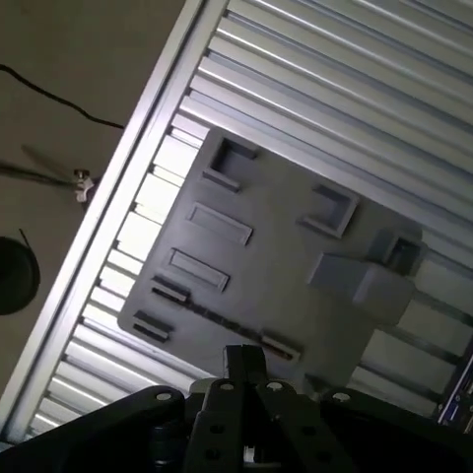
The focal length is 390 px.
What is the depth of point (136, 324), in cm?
34.0
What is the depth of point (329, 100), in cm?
35.5
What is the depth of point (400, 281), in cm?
21.6
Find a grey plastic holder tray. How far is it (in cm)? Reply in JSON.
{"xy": [228, 276], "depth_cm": 35.2}
